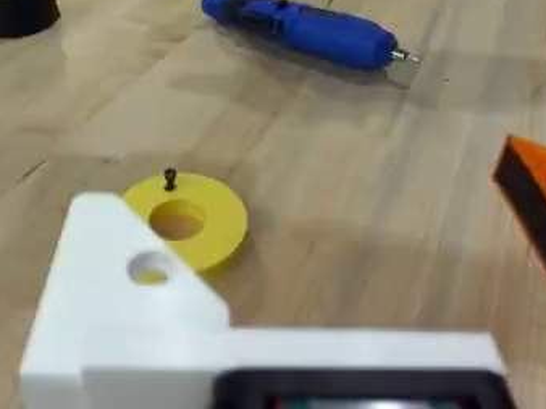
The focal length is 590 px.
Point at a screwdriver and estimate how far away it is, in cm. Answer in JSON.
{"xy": [343, 37], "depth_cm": 53.4}
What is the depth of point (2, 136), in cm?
47.4
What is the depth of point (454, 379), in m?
0.114
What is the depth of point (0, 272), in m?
0.362
